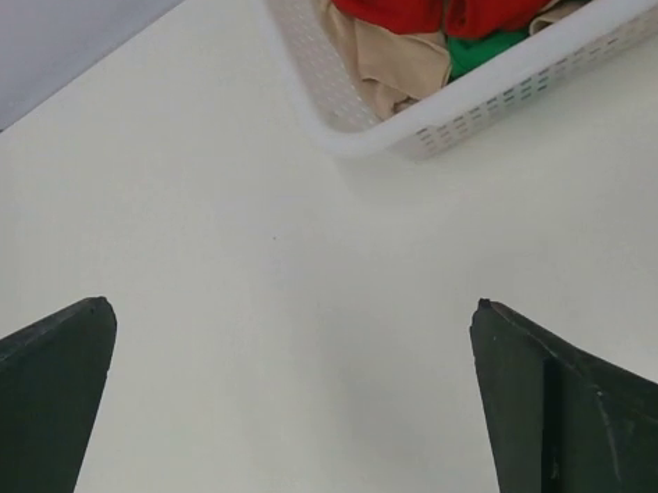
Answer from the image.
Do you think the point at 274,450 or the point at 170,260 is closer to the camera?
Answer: The point at 274,450.
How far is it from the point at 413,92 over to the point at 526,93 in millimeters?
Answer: 69 millimeters.
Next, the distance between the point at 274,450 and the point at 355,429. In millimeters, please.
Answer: 58 millimeters.
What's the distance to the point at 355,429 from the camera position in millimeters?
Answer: 369 millimeters.
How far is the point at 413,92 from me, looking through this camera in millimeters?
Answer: 365 millimeters.
